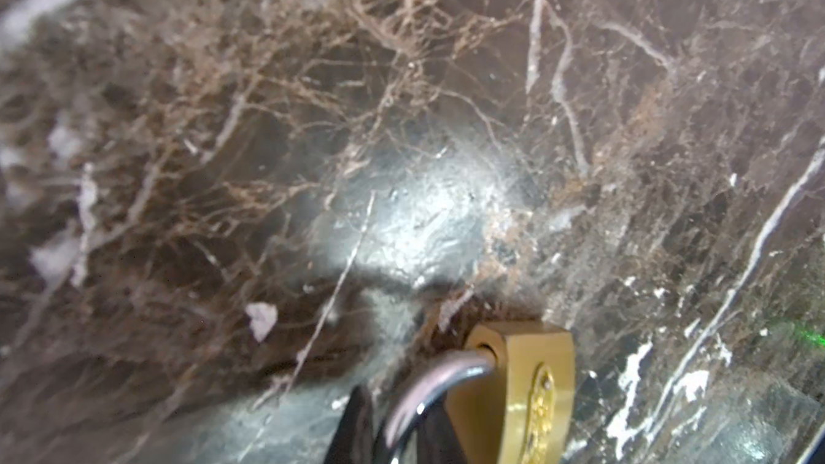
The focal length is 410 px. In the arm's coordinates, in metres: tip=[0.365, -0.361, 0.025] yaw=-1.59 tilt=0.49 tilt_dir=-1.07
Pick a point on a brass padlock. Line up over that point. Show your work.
Brass padlock: pixel (512, 408)
Going straight down, the gripper lands at: (364, 372)
Offset right in the image ≈ 0.028 m
Offset up in the image ≈ -0.002 m
Image right, in the arm's axes = (cos(yaw), sin(yaw)) = (cos(-1.59), sin(-1.59)) = (-0.019, -1.000)
Image up, in the arm's axes = (-sin(yaw), cos(yaw)) = (1.000, -0.019)
Move = offset right × image right + offset up × image up = 0.028 × (-0.019, -1.000) + (-0.002) × (1.000, -0.019) = (-0.003, -0.028) m
New position = tip + move = (0.365, -0.361) + (-0.003, -0.028) = (0.362, -0.389) m
Distance to move = √((-0.003)² + (-0.028)²) = 0.028 m
Lined up before the move (within 0.02 m)? 0.028 ≥ 0.02, so no
